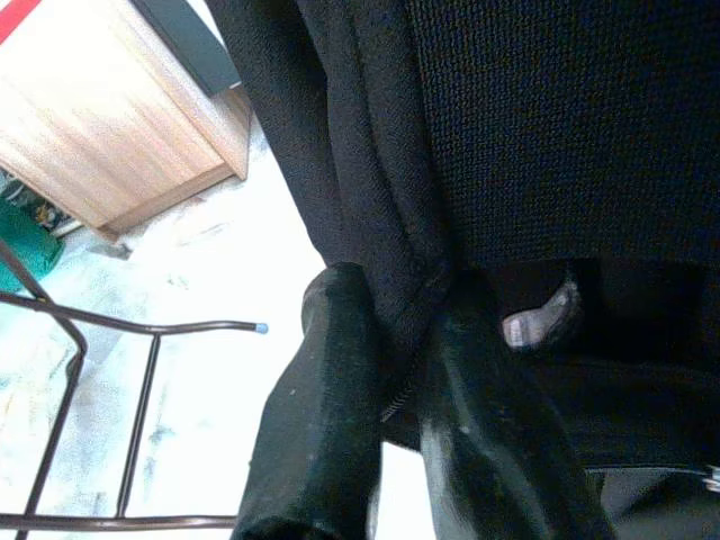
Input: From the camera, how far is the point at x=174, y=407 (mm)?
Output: It's about 968 millimeters away.
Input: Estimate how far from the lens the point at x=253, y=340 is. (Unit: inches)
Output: Looks like 38.3 inches.
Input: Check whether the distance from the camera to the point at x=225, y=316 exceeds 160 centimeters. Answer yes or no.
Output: no
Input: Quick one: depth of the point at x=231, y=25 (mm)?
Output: It's about 113 millimeters away.
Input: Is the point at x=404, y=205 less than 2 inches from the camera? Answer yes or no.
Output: no
